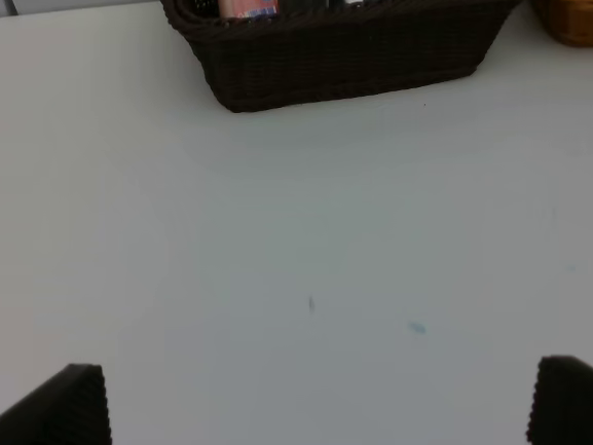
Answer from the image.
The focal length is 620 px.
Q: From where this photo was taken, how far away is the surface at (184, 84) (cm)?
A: 51.7 cm.
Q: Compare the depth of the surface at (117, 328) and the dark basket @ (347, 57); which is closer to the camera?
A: The surface at (117, 328).
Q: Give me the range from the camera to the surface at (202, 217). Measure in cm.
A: 43.7 cm.
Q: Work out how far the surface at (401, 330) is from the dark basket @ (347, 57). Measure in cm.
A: 20.9 cm.
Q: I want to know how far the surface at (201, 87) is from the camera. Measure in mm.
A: 515 mm.
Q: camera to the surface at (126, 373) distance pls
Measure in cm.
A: 36.8 cm.
